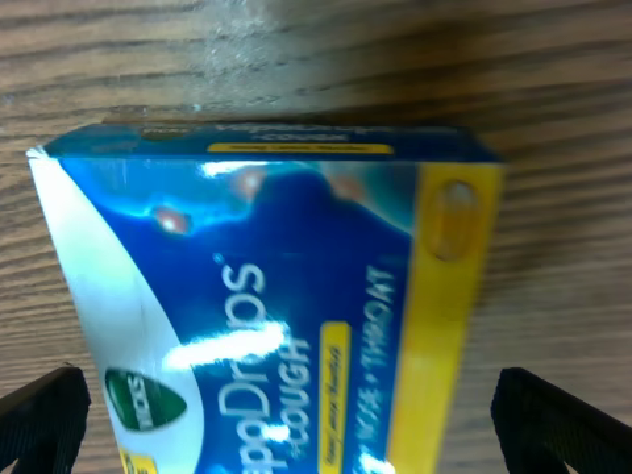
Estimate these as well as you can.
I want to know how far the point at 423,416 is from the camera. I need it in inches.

approximately 3.5 inches

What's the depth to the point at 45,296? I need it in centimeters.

approximately 12.1 centimeters

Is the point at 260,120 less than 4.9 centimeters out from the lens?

no

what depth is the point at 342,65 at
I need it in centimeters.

approximately 8.8 centimeters

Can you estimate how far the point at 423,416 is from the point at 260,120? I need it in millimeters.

approximately 72 millimeters

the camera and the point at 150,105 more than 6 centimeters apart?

yes

